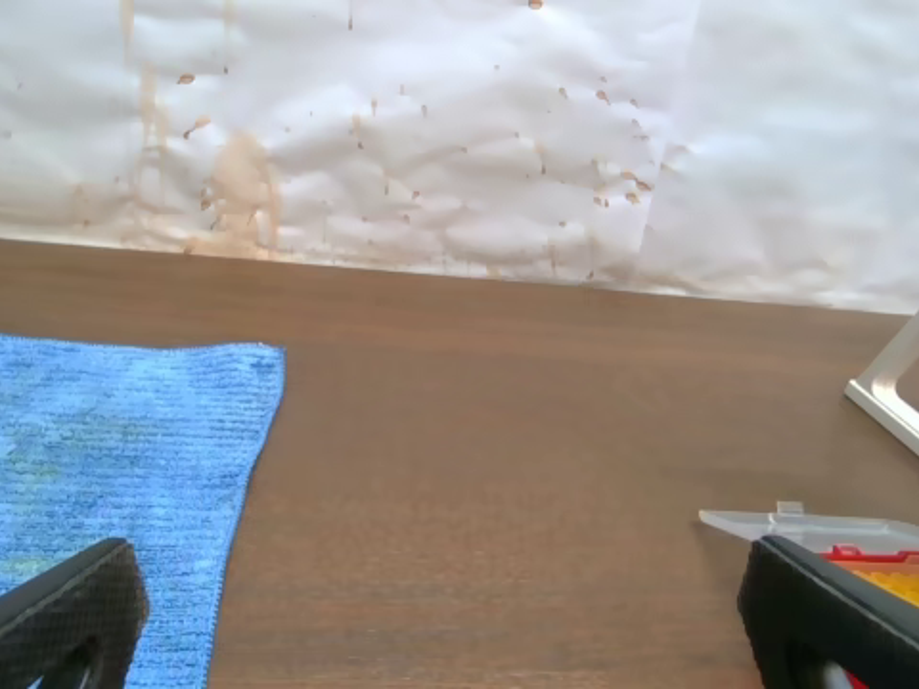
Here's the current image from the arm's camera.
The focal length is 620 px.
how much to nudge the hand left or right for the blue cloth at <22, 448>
Left by 23.7 cm
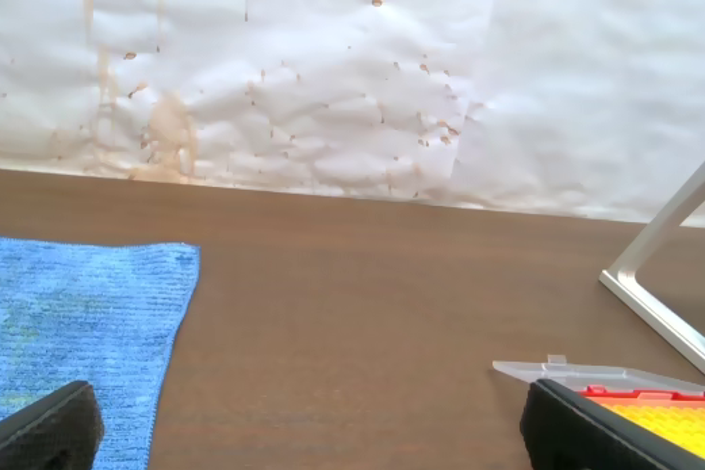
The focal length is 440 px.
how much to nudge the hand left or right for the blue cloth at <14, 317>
Left by 23.7 cm
